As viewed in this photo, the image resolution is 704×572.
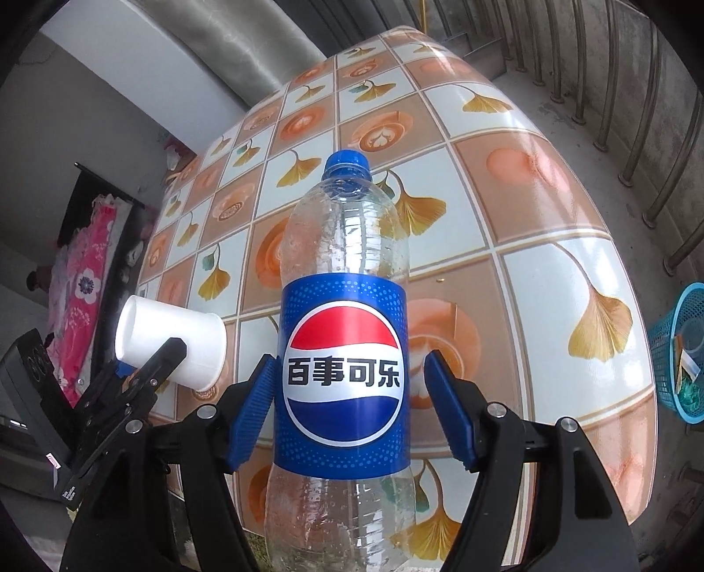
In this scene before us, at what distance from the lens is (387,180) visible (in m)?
0.187

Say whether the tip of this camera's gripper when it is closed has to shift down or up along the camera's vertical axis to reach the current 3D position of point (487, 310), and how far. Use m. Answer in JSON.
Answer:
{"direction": "up", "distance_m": 0.026}

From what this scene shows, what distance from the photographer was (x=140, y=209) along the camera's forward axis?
1.709m

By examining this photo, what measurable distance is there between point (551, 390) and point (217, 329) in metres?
0.230

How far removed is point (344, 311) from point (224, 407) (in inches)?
2.19

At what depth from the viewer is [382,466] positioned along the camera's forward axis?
8.4 centimetres

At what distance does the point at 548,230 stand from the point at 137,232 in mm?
2550

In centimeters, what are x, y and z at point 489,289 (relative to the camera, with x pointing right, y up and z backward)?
(7.2, 0.1, -12.6)

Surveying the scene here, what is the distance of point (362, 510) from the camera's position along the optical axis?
7.5 centimetres

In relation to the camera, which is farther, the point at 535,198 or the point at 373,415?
the point at 535,198

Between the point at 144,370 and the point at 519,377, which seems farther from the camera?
the point at 144,370

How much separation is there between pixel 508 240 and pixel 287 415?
0.451 feet

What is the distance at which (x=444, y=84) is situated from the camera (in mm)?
199

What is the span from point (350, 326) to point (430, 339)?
0.055m

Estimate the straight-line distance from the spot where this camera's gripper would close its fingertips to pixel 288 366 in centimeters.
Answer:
3.9

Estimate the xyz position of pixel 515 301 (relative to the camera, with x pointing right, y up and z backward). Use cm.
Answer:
(8.2, -0.5, -11.6)

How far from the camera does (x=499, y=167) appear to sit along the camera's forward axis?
144 mm

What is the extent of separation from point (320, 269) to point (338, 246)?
1.3cm

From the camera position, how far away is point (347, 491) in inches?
3.08

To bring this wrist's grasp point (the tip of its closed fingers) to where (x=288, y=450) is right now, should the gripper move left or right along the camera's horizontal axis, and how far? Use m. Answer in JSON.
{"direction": "left", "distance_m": 0.024}

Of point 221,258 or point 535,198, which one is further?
point 221,258

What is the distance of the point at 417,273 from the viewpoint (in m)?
0.150

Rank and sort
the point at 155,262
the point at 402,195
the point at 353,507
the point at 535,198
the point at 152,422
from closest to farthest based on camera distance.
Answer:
the point at 353,507 → the point at 535,198 → the point at 402,195 → the point at 152,422 → the point at 155,262

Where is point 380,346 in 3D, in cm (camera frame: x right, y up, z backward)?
(1.2, -2.1, -9.9)

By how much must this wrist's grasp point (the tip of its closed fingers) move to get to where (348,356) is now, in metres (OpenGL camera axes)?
(-0.001, 0.013, 0.034)

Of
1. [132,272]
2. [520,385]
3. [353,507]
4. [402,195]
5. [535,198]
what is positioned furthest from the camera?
[132,272]

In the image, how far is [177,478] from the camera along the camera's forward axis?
18.1 centimetres
